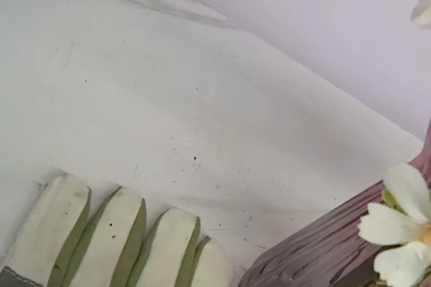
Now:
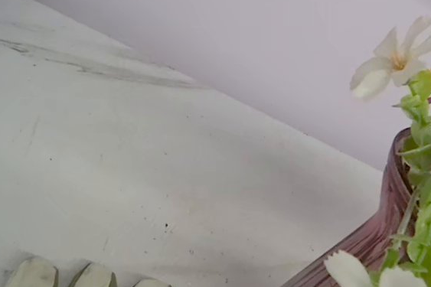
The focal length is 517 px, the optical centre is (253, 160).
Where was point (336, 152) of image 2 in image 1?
[364, 107]
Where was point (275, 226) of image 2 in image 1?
[299, 172]
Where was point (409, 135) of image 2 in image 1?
out of view
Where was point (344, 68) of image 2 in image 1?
[381, 21]
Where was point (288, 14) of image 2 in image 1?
out of view
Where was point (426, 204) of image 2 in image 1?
out of view
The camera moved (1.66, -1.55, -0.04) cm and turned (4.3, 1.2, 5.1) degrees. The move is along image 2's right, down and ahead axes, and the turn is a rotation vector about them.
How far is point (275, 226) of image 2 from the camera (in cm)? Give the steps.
Match in image 1: (299, 172)
Lens distortion: small, but non-square pixels can throw off triangulation
Depth ~ 51.1 cm
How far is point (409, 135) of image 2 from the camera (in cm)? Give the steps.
Match in image 1: out of view, so can't triangulate
Depth ~ 24.5 cm
